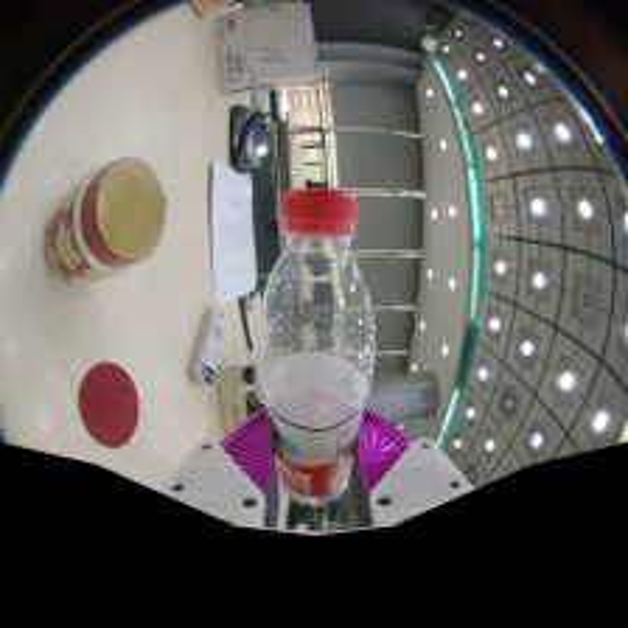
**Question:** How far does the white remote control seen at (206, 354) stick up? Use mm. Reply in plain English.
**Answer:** The white remote control seen at (206, 354) rises 26 millimeters from the table.

